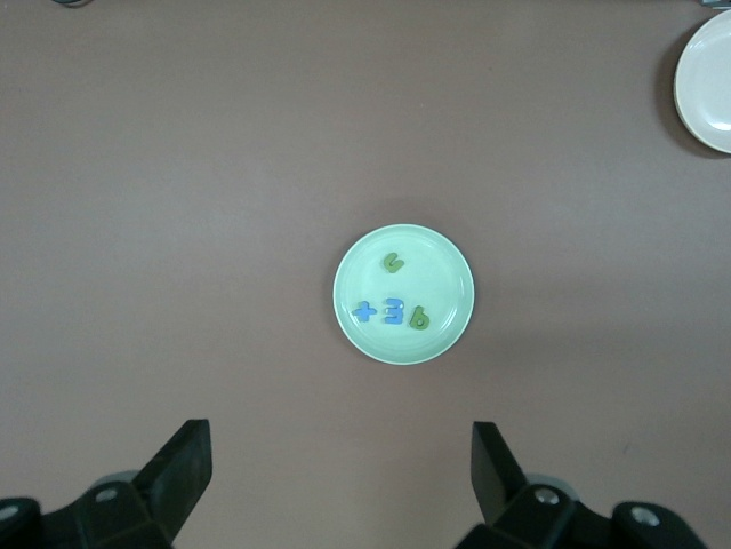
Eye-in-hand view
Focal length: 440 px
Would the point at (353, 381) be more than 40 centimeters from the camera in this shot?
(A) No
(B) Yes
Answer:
B
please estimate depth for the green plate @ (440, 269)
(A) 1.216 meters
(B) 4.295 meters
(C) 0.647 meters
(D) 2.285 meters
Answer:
C
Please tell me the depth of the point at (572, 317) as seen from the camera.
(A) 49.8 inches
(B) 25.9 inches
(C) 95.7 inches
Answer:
B
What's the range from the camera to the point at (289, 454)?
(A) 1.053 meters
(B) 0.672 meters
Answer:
B
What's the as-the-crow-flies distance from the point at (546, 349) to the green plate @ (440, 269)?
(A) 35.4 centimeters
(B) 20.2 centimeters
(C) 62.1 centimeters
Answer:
B
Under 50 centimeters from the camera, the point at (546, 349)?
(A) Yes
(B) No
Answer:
B
